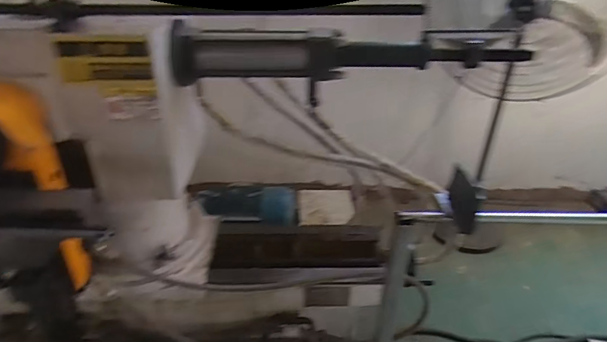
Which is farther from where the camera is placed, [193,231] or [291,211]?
[291,211]

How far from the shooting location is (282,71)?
1.05 metres

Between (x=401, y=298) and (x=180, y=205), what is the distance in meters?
0.72

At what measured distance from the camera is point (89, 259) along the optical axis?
102.5 centimetres

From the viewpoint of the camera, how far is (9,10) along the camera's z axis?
102.9 centimetres

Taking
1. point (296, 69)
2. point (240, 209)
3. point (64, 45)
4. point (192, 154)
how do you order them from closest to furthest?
point (64, 45) < point (296, 69) < point (192, 154) < point (240, 209)

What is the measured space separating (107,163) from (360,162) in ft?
2.64

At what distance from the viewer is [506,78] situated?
2.01m

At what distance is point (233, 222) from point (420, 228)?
779 millimetres

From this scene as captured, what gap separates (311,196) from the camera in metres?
1.85

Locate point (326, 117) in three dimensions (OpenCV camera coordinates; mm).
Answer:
(140, -324, 2579)

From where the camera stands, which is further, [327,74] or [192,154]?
[192,154]

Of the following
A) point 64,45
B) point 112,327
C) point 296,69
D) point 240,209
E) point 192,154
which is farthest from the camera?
point 240,209

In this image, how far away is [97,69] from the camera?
0.89 m

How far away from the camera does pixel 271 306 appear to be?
129.9 cm

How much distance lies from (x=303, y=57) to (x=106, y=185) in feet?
1.85

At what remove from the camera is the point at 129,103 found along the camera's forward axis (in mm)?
907

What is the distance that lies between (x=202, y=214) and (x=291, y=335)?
47.8 cm

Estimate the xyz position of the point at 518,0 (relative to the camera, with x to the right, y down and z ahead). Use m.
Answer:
(0.916, -0.725, 1.807)

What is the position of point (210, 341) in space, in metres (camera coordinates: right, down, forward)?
(-0.279, 0.512, 1.276)

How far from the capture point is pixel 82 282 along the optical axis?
1022mm

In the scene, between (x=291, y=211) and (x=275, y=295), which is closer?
(x=275, y=295)

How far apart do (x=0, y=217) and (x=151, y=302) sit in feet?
1.86
